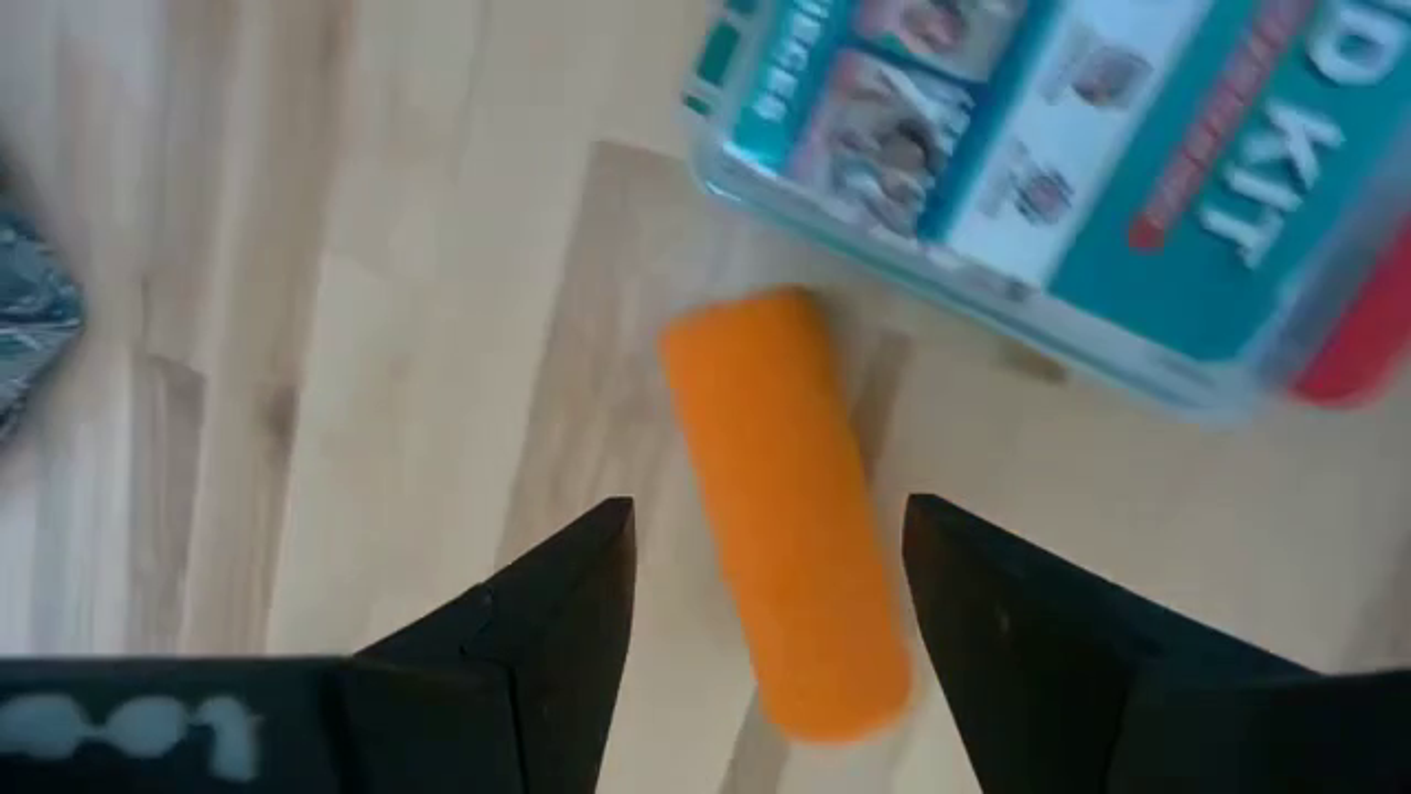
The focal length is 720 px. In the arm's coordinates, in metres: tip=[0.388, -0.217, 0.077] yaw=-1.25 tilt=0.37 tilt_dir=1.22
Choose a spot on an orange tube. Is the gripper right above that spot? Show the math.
Orange tube: pixel (783, 519)
Going straight down, the gripper lands at: (829, 457)
Offset right in the picture ~ -0.009 m
Offset up in the picture ~ -0.014 m
Picture right, in the arm's axes = (cos(yaw), sin(yaw)) = (cos(-1.25), sin(-1.25)) = (0.315, -0.949)
Picture up, in the arm's axes = (-sin(yaw), cos(yaw)) = (0.949, 0.315)
Move = offset right * picture right + offset up * picture up = -0.009 * (0.315, -0.949) + (-0.014) * (0.949, 0.315) = (-0.016, 0.004) m
New position = tip + move = (0.388, -0.217) + (-0.016, 0.004) = (0.372, -0.213) m
Distance to move = sqrt((-0.016)**2 + 0.004**2) = 0.016 m
Lined up (within 0.02 m)? 0.016 < 0.02, so yes
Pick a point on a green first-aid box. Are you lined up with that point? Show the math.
Green first-aid box: pixel (1061, 177)
Going straight down, the gripper lands at: (829, 457)
Offset right in the picture ~ 0.043 m
Offset up in the picture ~ 0.055 m
Picture right, in the arm's axes = (cos(yaw), sin(yaw)) = (cos(-1.25), sin(-1.25)) = (0.315, -0.949)
Picture up, in the arm's axes = (-sin(yaw), cos(yaw)) = (0.949, 0.315)
Move = offset right * picture right + offset up * picture up = 0.043 * (0.315, -0.949) + 0.055 * (0.949, 0.315) = (0.066, -0.023) m
New position = tip + move = (0.388, -0.217) + (0.066, -0.023) = (0.454, -0.240) m
Distance to move = sqrt(0.066**2 + (-0.023)**2) = 0.070 m
Lined up (within 0.02 m)? 0.070 >= 0.02, so no
